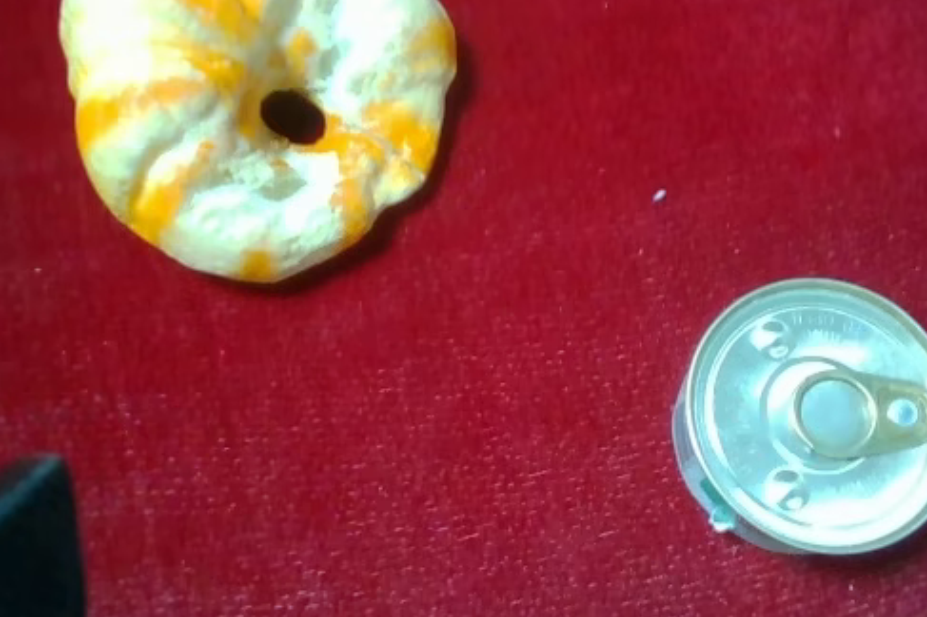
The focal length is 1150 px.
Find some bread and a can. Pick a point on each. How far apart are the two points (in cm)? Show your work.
Bread: pixel (259, 86), depth ≈ 31.1 cm
Can: pixel (819, 416), depth ≈ 27.6 cm
Difference in the image plane ≈ 16.3 cm
Depth difference = 31.1 - 27.6 = 3.5 cm
Distance = sqrt(difference in the image plane^2 + depth difference^2) = sqrt(16.3^2 + 3.5^2) = 16.7 cm
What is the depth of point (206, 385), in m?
0.31
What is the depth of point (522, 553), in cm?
29.8
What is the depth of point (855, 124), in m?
0.34
